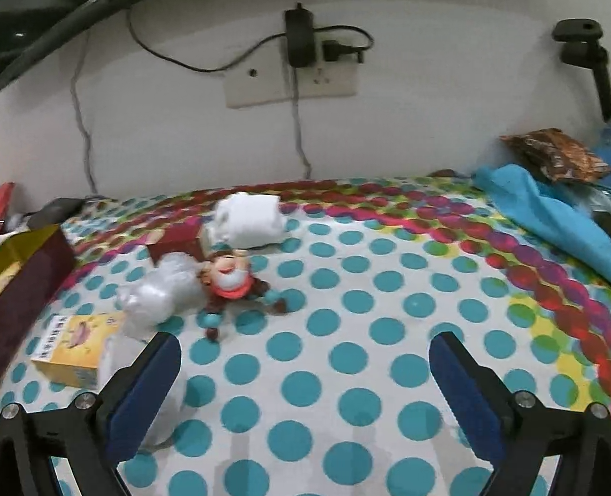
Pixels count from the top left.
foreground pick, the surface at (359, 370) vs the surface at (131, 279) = the surface at (359, 370)
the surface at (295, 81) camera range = 35.0 centimetres
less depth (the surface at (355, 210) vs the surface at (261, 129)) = the surface at (355, 210)
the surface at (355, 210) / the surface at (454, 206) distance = 11.7 centimetres
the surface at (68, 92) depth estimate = 36.9 centimetres
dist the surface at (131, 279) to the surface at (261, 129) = 25.7 centimetres
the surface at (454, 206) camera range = 32.3 centimetres
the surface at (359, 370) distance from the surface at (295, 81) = 33.9 centimetres
